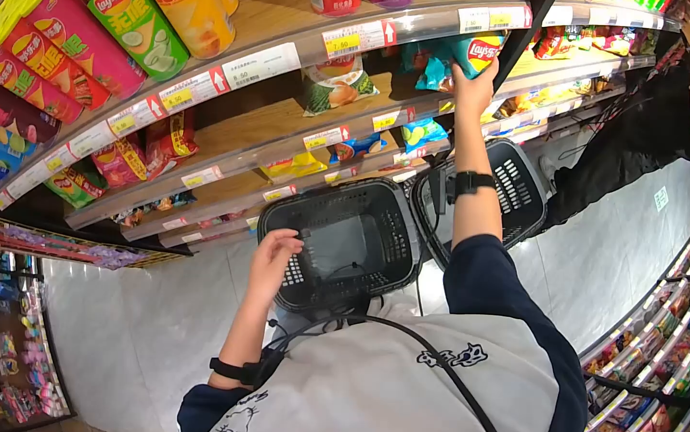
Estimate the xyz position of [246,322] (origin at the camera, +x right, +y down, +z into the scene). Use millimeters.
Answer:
(-131, 149, 374)

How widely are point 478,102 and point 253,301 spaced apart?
0.45 metres

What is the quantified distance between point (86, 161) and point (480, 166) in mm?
804

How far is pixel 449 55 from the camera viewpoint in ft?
1.46

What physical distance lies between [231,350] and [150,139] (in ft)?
1.41

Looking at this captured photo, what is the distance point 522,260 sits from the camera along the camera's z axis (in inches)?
52.17

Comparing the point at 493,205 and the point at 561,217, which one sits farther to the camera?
the point at 561,217

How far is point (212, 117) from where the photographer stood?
66.7 cm

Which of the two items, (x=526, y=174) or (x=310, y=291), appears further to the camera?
(x=310, y=291)

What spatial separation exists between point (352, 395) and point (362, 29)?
0.39m

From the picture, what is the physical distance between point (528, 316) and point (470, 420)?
0.10 meters

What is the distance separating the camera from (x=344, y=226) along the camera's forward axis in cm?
133.2

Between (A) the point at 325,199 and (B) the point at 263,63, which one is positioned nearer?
(B) the point at 263,63

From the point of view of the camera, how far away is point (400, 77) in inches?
22.63

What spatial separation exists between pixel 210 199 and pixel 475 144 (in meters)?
0.74

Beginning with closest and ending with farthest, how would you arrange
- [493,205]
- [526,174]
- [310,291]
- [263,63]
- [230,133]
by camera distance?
1. [263,63]
2. [493,205]
3. [230,133]
4. [526,174]
5. [310,291]

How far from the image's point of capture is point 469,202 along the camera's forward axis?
39.0 centimetres

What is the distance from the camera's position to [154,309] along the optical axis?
4.526 feet

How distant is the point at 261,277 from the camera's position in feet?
1.30

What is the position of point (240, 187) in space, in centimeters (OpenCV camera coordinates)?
(-30.6, -7.9, 83.0)

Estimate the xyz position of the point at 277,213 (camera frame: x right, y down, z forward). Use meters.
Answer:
(-0.242, -0.009, 1.045)

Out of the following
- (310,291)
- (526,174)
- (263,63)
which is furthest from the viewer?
(310,291)

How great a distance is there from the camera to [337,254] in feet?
4.38
